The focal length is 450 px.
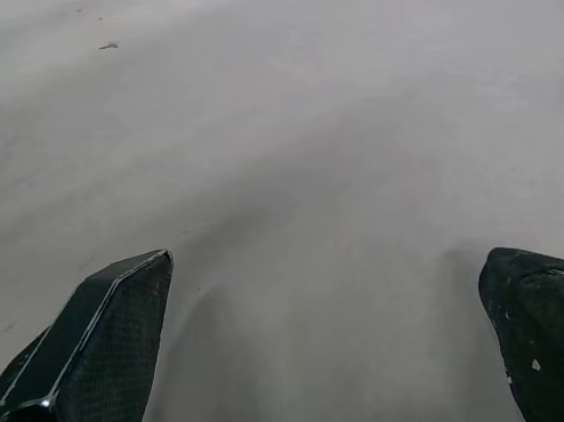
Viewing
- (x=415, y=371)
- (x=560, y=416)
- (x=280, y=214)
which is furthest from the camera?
(x=280, y=214)

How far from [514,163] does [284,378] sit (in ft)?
0.317

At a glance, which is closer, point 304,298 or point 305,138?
point 304,298

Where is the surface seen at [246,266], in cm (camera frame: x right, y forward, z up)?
(-0.9, 11.6, -1.4)

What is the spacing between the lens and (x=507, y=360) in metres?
0.082

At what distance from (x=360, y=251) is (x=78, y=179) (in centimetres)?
9.3

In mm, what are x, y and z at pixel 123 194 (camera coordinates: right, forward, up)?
(-49, 139, 5)

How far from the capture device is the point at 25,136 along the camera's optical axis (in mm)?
163

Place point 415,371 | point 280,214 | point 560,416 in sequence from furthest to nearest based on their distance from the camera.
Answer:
1. point 280,214
2. point 415,371
3. point 560,416

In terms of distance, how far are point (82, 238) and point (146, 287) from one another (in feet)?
0.171

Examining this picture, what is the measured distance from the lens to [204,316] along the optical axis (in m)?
0.107

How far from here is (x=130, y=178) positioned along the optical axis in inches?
5.68

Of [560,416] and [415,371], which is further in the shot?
[415,371]

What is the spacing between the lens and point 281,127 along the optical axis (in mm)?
158

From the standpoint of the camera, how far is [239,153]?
0.489 ft

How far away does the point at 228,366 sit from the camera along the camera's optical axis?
97 mm

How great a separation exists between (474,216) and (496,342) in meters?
0.038

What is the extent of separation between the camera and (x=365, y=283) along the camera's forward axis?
11.1 cm

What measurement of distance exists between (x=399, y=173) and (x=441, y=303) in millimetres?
46

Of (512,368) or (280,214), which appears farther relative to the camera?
(280,214)

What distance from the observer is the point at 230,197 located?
0.135m

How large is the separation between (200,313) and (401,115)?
0.321 ft

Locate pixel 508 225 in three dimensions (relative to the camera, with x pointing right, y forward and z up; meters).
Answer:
(0.061, 0.121, -0.004)
